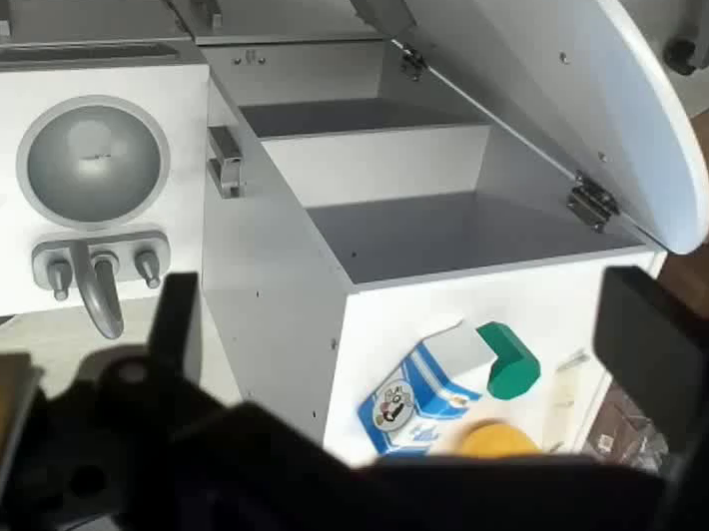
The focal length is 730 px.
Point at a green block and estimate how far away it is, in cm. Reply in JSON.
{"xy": [516, 368], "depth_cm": 50.9}
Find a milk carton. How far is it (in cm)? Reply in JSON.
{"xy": [463, 363], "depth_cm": 49.9}
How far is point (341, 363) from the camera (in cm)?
50.4
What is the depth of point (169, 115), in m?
0.791
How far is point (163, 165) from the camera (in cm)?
81.6
